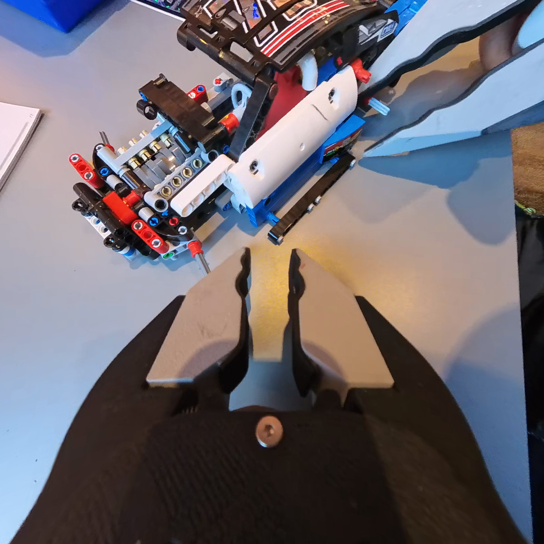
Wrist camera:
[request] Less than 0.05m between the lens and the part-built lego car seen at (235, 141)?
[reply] nope
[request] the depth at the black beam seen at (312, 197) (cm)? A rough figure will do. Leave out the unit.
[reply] 16
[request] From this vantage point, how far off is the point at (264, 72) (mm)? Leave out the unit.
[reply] 106
